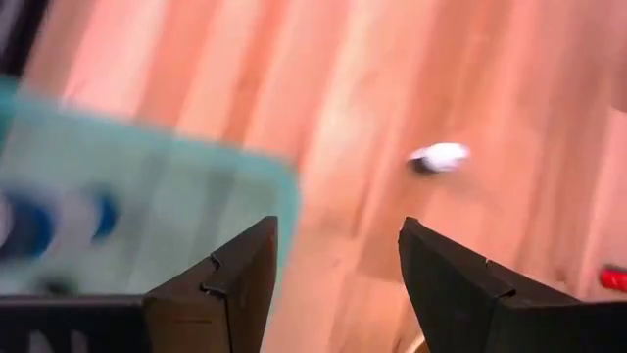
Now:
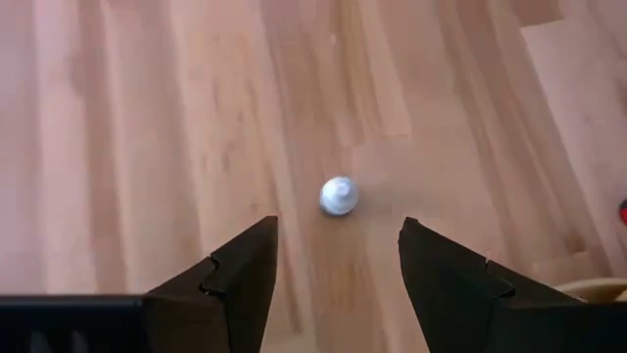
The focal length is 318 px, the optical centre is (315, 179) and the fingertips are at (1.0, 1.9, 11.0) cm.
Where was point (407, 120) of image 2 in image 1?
[501, 132]
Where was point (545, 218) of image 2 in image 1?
[552, 249]
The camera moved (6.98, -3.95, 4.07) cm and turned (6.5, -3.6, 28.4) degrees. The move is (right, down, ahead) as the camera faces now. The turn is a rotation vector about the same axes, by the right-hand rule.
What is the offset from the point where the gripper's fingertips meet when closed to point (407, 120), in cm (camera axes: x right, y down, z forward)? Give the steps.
Match in image 1: (501, 132)
Lens distortion: small
Corrected for the turn = (501, 132) rotated by (-6.5, 3.6, -28.4) degrees = (486, 78)
Parallax in x = 486 - 407 = 79 px
Pixels from centre = 486 - 315 = 171 px
Depth = (focal length * move right - pixels from centre * move ahead) / parallax = (318 * 6.98 - 171 * 4.07) / 79 = (2219.64 - 695.97) / 79 = 1523.67 / 79 = 19.3 cm
Right of the camera = (x - centre x) * depth / focal length = (407 - 315) * 19.3 / 318 = 5.6 cm
Down from the camera = (y - centre y) * depth / focal length = (120 - 179) * 19.3 / 318 = -3.6 cm
From the fingertips = (right, down, depth) - fingertips = (5.6, -3.6, 19.3) - (1.0, 1.9, 11.0) = (4.6, -5.5, 8.3) cm
Between the fingers? no
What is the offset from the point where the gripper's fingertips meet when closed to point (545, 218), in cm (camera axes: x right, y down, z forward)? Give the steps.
Match in image 1: (552, 249)
Lens distortion: small
Corrected for the turn = (552, 249) rotated by (-6.5, 3.6, -28.4) degrees = (601, 155)
Parallax in y = 155 - 218 = -63 px
Pixels from centre = 155 - 179 = -24 px
Depth = (focal length * move down - pixels from centre * move ahead) / parallax = (318 * (-3.95) - (-24) * 4.07) / (-63) = (-1256.1 - (-97.68)) / (-63) = -1158.42 / (-63) = 18.4 cm
Right of the camera = (x - centre x) * depth / focal length = (545 - 315) * 18.4 / 318 = 13.3 cm
Down from the camera = (y - centre y) * depth / focal length = (218 - 179) * 18.4 / 318 = 2.3 cm
From the fingertips = (right, down, depth) - fingertips = (13.3, 2.3, 18.4) - (1.0, 1.9, 11.0) = (12.3, 0.4, 7.4) cm
Between the fingers? no
